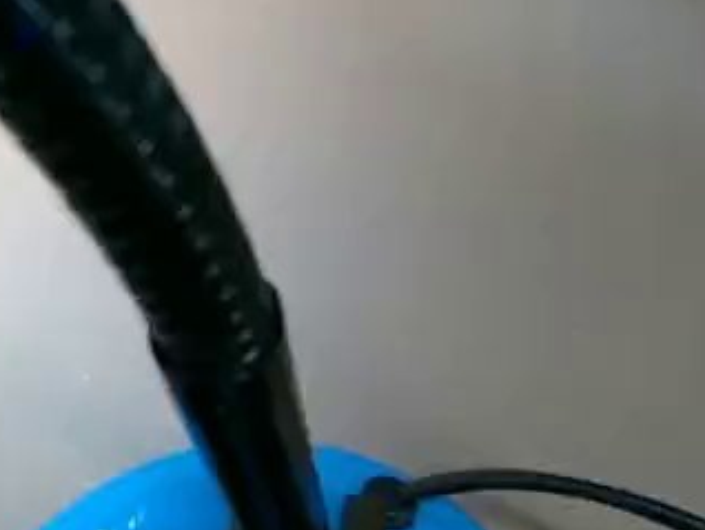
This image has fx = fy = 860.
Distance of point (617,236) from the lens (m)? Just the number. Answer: 0.219
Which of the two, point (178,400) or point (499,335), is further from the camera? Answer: point (499,335)
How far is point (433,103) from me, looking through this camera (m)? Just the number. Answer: 0.249
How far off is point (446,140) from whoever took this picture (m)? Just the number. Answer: 0.242
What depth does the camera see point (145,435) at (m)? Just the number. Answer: 0.210
